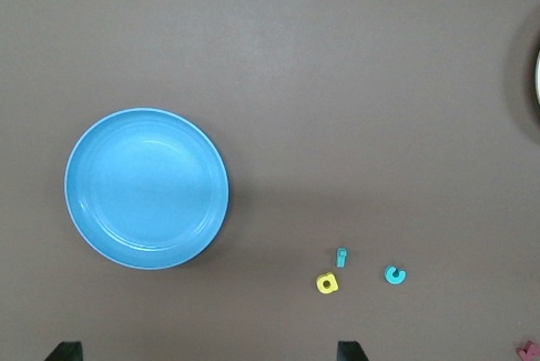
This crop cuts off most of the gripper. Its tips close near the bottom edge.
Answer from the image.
Q1. How far must the arm move sideways so the gripper is aligned with the blue plate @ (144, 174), in centimetres? Use a full sentence.
A1. The side-to-side move that centers the gripper on the blue plate is 10.7 cm to the left.

Q2. Is the blue plate beyond where the jaws end up after a 80 cm advance along their pointing direction?
A2. no

Q3. From the camera's perspective on the wrist, up or down to point at the blue plate? Use a full sentence.
A3. Seen from the hand camera, aiming at the blue plate calls for a shift up.

